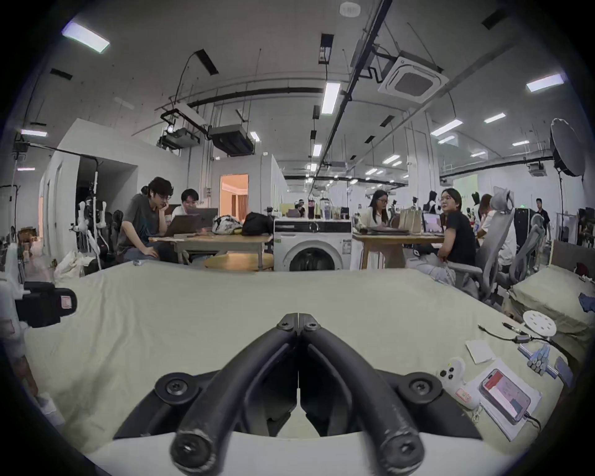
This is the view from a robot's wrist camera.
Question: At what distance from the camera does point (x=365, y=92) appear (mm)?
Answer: 4205 mm

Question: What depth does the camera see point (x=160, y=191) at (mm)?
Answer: 1192 mm

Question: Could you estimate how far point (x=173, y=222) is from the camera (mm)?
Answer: 1051 mm

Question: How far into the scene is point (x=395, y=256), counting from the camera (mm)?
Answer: 1857 mm

